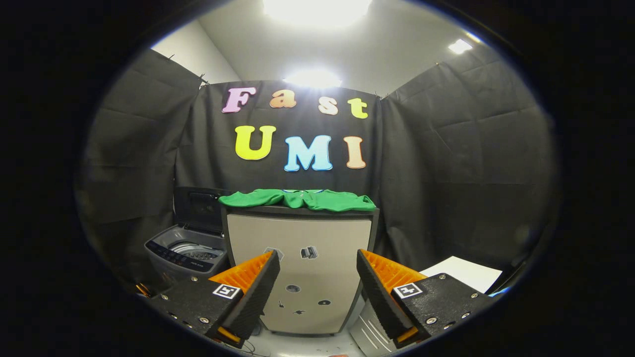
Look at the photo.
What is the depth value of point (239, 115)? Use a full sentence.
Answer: Point (239, 115) sits 1.091 m from the camera.
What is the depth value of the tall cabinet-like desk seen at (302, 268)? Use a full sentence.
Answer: The tall cabinet-like desk seen at (302, 268) sits 0.344 m from the camera.
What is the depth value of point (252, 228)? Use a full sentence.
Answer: Point (252, 228) sits 0.336 m from the camera.
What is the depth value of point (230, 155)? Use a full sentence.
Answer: Point (230, 155) sits 1.064 m from the camera.
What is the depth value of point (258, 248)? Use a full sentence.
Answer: Point (258, 248) sits 0.338 m from the camera.
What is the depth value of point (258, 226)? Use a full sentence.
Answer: Point (258, 226) sits 0.337 m from the camera.
